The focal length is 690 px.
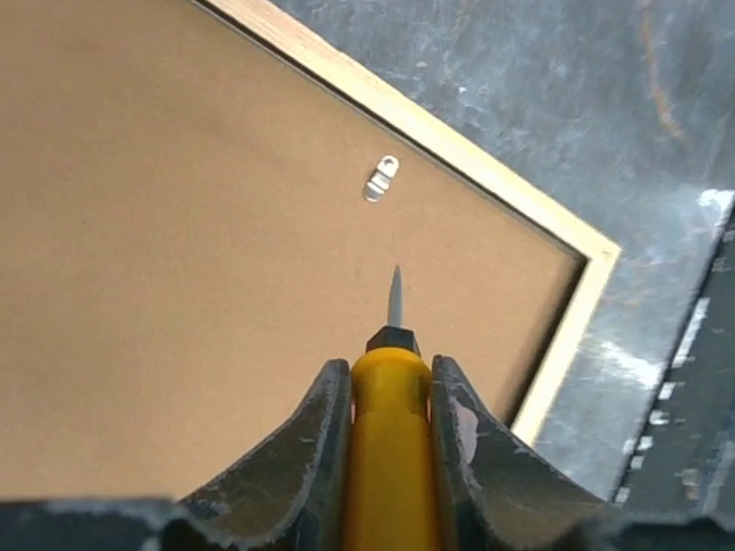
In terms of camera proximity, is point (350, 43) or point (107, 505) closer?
point (107, 505)

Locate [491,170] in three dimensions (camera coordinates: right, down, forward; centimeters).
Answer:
(6.0, -5.0, 32.7)

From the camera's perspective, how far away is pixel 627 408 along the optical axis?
1.292ft

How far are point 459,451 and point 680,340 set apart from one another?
1.186 ft

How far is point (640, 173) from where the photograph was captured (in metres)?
0.385

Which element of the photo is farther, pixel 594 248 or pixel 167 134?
pixel 594 248

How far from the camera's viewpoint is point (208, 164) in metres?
0.290

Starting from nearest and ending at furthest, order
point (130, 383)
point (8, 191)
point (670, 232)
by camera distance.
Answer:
point (8, 191) < point (130, 383) < point (670, 232)

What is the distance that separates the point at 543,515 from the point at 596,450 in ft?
1.140

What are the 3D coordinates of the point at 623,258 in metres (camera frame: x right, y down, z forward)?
(0.146, -0.010, 0.385)

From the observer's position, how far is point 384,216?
320mm

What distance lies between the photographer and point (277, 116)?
0.298 metres

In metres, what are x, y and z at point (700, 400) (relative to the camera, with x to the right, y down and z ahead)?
(0.207, 0.078, 0.414)

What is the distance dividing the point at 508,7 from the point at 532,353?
0.584 feet

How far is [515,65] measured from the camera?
13.82 inches

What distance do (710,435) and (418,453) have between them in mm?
384

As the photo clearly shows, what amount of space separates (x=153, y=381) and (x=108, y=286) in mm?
43

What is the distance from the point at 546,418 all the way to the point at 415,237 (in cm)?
13.2

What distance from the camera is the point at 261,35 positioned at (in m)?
0.284

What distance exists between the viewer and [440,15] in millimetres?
334

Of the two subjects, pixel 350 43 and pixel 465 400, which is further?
pixel 350 43

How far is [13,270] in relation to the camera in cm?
26.7

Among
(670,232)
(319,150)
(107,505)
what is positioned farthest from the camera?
(670,232)
